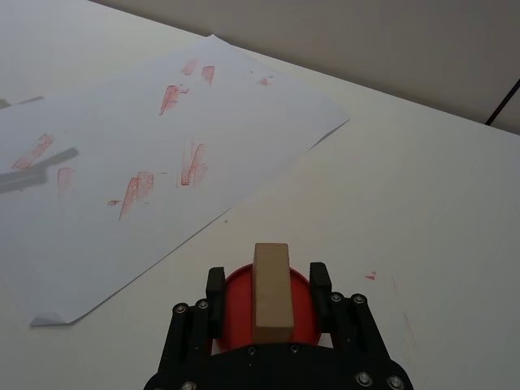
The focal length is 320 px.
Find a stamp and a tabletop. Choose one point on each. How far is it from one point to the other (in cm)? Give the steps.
Stamp: at (271, 291), depth ≈ 14.7 cm
Tabletop: at (422, 186), depth ≈ 27.1 cm
Gap in the image plane ≈ 14.2 cm
Depth gap = 27.1 - 14.7 = 12.4 cm
Total distance = √(gap in the image plane² + depth gap²) = √(14.2² + 12.4²) = 18.9 cm
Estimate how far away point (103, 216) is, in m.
0.23
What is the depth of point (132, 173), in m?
0.26
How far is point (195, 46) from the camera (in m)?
0.38
